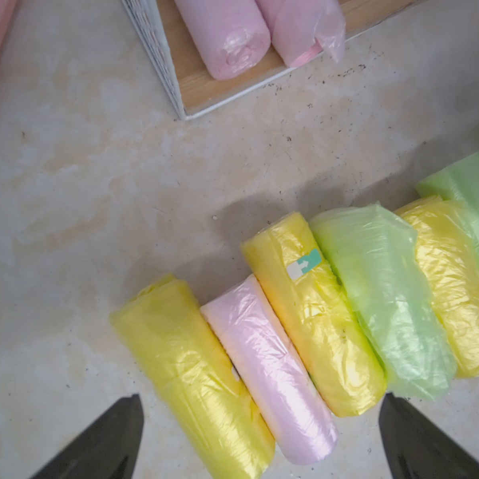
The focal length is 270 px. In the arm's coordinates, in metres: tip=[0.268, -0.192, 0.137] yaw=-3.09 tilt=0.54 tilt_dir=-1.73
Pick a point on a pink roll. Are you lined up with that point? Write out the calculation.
Pink roll: at (242, 320)
Where the gripper would land: (238, 343)
Offset right in the picture: about 0.003 m
Offset up in the picture: about 0.014 m
Picture right, in the arm's axes = (cos(yaw), sin(yaw)) = (cos(-3.09), sin(-3.09)) = (-0.999, -0.052)
Picture up, in the arm's axes = (-sin(yaw), cos(yaw)) = (0.052, -0.999)
Move = offset right * picture right + offset up * picture up = 0.003 * (-0.999, -0.052) + 0.014 * (0.052, -0.999) = (-0.002, -0.014) m
Goal = tip + move = (0.268, -0.192) + (-0.002, -0.014) = (0.266, -0.206) m
Distance to move = sqrt((-0.002)^2 + (-0.014)^2) = 0.014 m
Lined up (within 0.02 m)? 0.014 < 0.02, so yes
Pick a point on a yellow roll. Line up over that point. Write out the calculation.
Yellow roll: at (160, 325)
Where the gripper would land: (238, 343)
Offset right in the picture: about -0.049 m
Offset up in the picture: about 0.014 m
Picture right, in the arm's axes = (cos(yaw), sin(yaw)) = (cos(-3.09), sin(-3.09)) = (-0.999, -0.052)
Picture up, in the arm's axes = (-sin(yaw), cos(yaw)) = (0.052, -0.999)
Move = offset right * picture right + offset up * picture up = -0.049 * (-0.999, -0.052) + 0.014 * (0.052, -0.999) = (0.050, -0.011) m
Goal = tip + move = (0.268, -0.192) + (0.050, -0.011) = (0.318, -0.203) m
Distance to move = sqrt(0.050^2 + (-0.011)^2) = 0.051 m
Lined up before the move (within 0.02 m)? 0.051 >= 0.02, so no
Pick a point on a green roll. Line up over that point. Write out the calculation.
Green roll: at (464, 182)
Where the gripper would land: (238, 343)
Offset right in the picture: about 0.168 m
Offset up in the picture: about 0.106 m
Picture right, in the arm's axes = (cos(yaw), sin(yaw)) = (cos(-3.09), sin(-3.09)) = (-0.999, -0.052)
Picture up, in the arm's axes = (-sin(yaw), cos(yaw)) = (0.052, -0.999)
Move = offset right * picture right + offset up * picture up = 0.168 * (-0.999, -0.052) + 0.106 * (0.052, -0.999) = (-0.162, -0.115) m
Goal = tip + move = (0.268, -0.192) + (-0.162, -0.115) = (0.106, -0.307) m
Distance to move = sqrt((-0.162)^2 + (-0.115)^2) = 0.199 m
Lined up before the move (within 0.02 m)? 0.199 >= 0.02, so no
